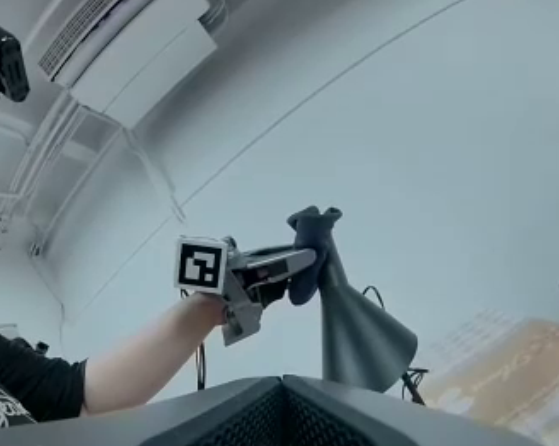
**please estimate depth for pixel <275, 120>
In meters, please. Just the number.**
1.49

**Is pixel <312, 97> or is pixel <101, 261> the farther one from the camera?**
pixel <101, 261>

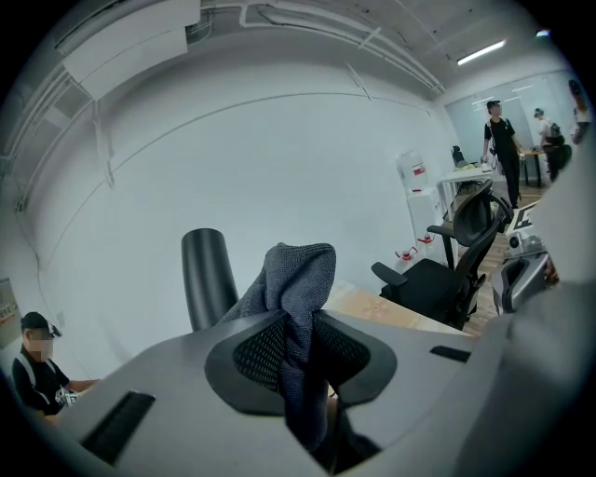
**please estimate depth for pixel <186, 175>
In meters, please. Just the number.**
0.70

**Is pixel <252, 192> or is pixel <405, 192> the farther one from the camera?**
pixel <405, 192>

